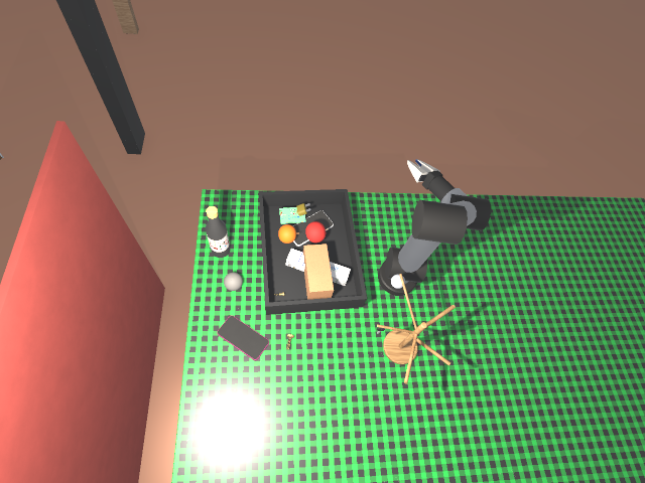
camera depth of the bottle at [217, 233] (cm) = 117.4
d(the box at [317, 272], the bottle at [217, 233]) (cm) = 31.6
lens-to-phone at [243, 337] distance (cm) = 117.8
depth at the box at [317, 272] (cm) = 122.5
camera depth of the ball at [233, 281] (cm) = 120.8
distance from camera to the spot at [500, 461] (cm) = 110.4
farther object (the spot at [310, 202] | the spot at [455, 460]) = spot at [310, 202]
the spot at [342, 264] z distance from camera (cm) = 133.4
